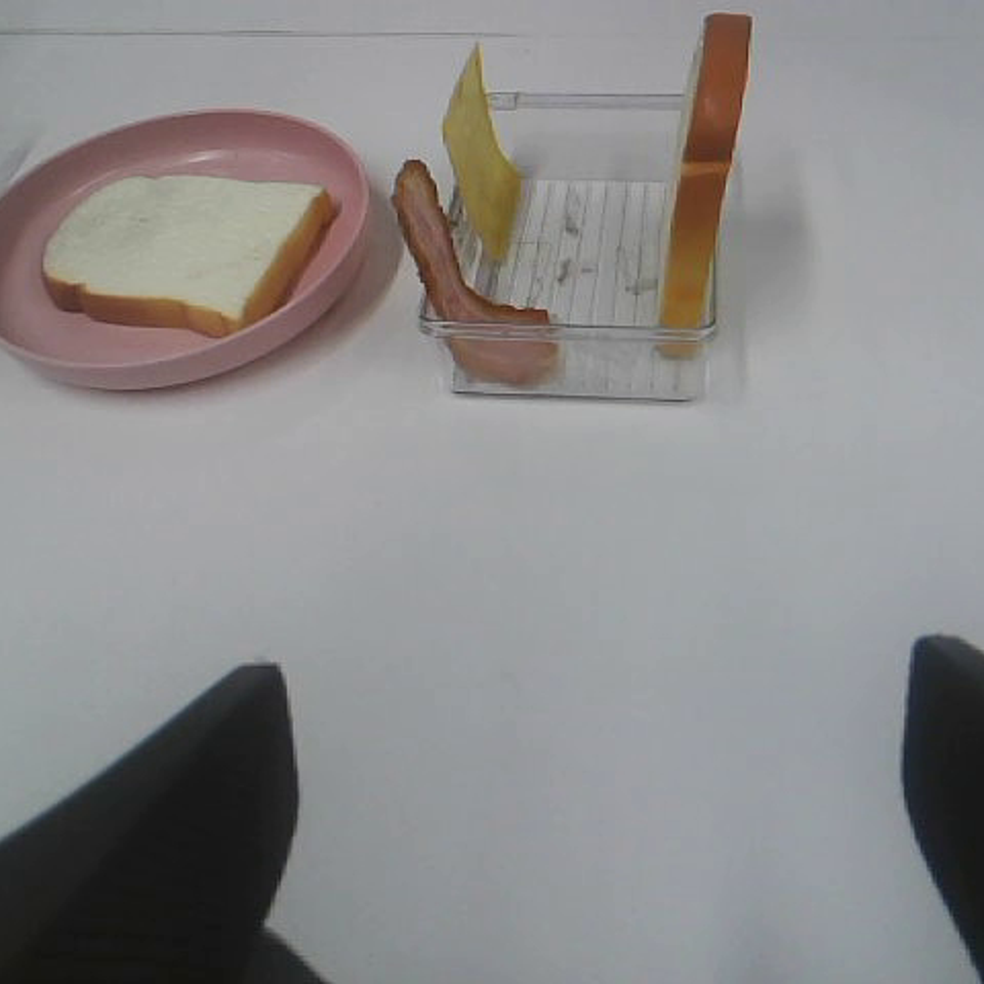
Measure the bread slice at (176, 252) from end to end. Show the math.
Real size ≈ 13.1 cm
Edges: (49, 243), (306, 263)
Size in pixels = sqrt((306 - 49)^2 + (263 - 243)^2) = 258 px
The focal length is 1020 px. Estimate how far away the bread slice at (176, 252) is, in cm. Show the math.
Distance = focal length * real size / size in pixels = 1020 * 13.1 / 258 = 51.8 cm
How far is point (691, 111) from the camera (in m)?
0.420
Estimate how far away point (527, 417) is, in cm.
47.4
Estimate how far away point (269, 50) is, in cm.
69.6
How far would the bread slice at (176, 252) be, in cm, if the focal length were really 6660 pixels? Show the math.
Distance = focal length * real size / size in pixels = 6660 * 13.1 / 258 = 338.2 cm
